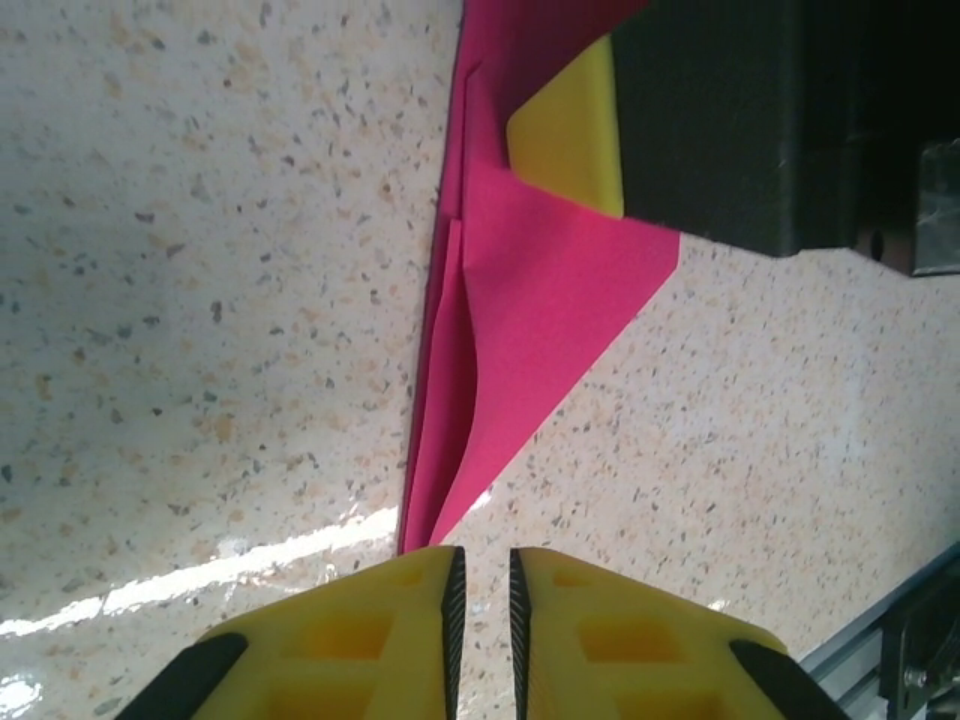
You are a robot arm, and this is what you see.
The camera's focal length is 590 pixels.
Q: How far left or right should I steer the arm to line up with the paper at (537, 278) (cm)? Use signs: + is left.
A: -1.3
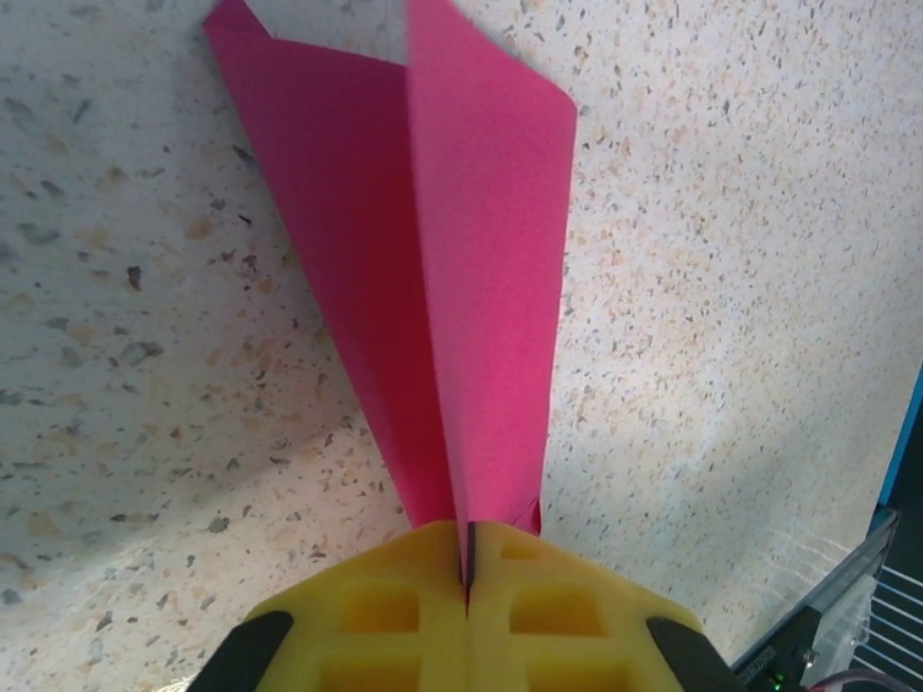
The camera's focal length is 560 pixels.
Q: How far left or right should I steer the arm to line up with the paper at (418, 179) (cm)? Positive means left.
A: 1.0
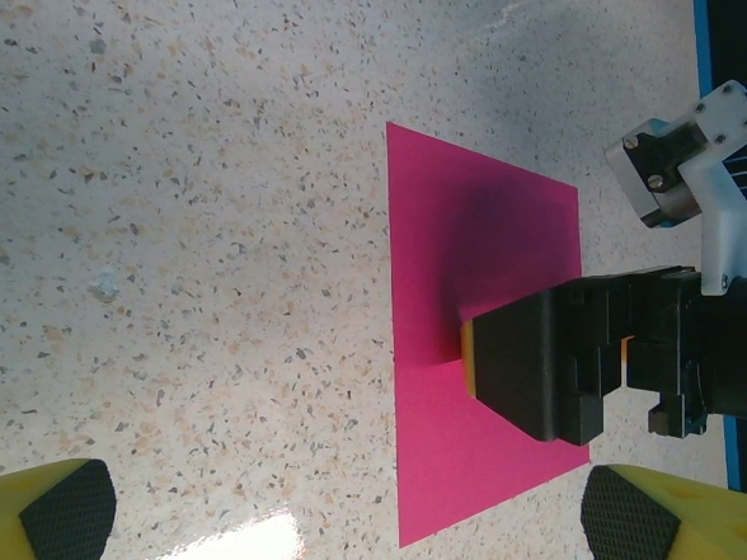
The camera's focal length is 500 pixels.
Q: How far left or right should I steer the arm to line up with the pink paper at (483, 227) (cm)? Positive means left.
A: -7.3
